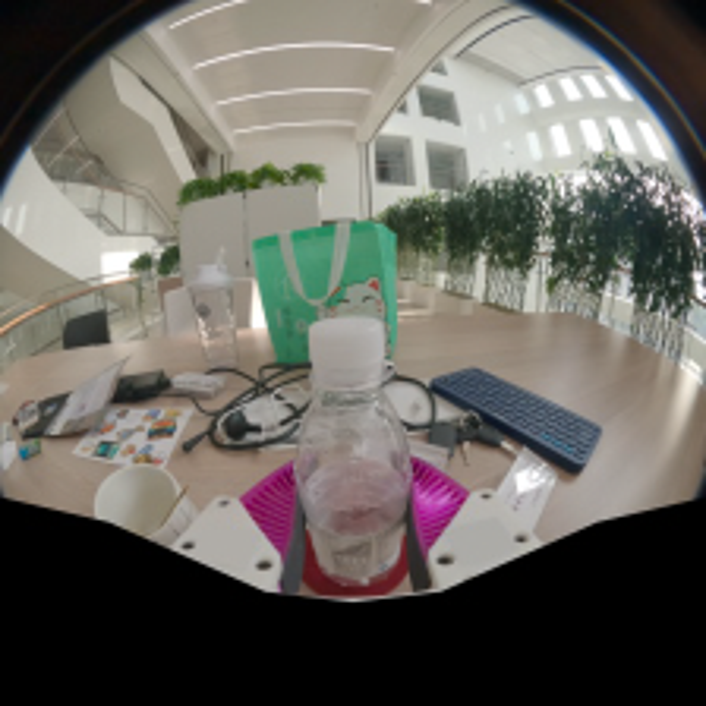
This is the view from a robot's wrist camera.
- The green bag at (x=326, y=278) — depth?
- The estimated depth of the green bag at (x=326, y=278) from the camera is 44.8 centimetres.
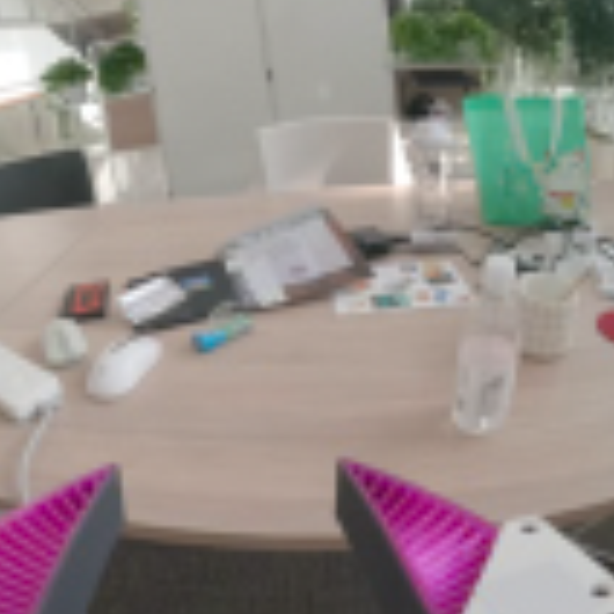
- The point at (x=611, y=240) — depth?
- The estimated depth of the point at (x=611, y=240) from the camera is 84.2 centimetres.
